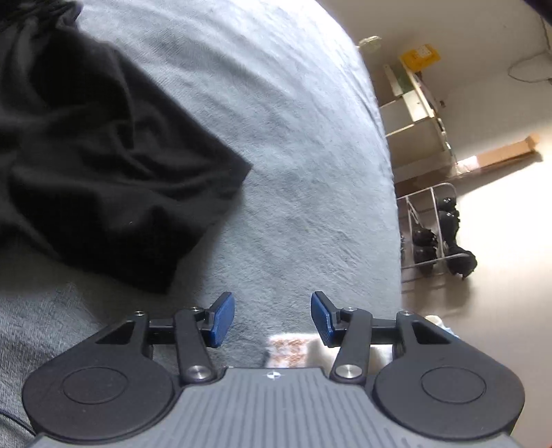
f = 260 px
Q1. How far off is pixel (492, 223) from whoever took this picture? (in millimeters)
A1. Close to 1050 mm.

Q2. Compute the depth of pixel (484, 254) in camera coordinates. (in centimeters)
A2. The camera is 104.4 cm from pixel (484, 254).

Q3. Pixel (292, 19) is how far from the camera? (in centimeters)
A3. Pixel (292, 19) sits about 44.3 cm away.

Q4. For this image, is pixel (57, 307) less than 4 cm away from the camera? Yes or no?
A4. no

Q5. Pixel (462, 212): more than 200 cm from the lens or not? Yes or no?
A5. no

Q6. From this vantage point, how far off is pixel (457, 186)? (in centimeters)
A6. Depth: 126.8 cm.

